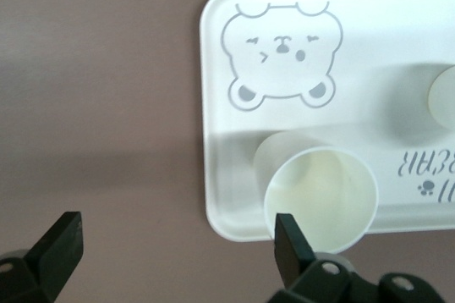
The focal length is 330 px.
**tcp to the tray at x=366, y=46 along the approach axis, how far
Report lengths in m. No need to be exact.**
0.13 m

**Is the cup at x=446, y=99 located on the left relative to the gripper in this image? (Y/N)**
N

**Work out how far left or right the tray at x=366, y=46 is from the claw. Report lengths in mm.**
right 154 mm

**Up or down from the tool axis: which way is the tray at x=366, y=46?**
up

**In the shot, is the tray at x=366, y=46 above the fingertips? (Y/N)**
Y

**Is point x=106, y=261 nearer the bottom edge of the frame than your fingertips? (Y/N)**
Y

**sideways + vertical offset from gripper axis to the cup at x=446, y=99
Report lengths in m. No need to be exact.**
right 0.22 m / up 0.06 m

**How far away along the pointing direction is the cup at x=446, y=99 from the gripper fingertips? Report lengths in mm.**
121 mm

